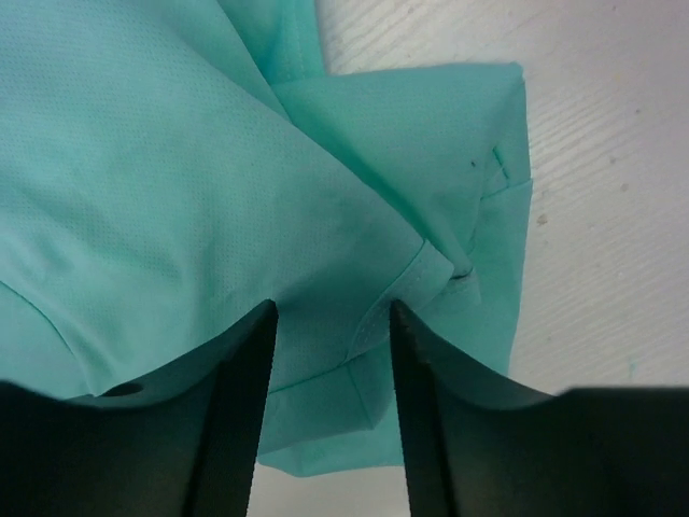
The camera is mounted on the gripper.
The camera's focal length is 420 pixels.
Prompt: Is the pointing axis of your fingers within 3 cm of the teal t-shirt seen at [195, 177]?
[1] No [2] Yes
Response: 1

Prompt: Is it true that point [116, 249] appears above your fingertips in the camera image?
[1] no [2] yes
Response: 2

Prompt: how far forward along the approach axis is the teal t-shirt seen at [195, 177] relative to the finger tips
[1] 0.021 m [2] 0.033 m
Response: 2

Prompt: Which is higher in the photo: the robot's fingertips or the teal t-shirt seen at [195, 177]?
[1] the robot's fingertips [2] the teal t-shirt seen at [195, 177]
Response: 2

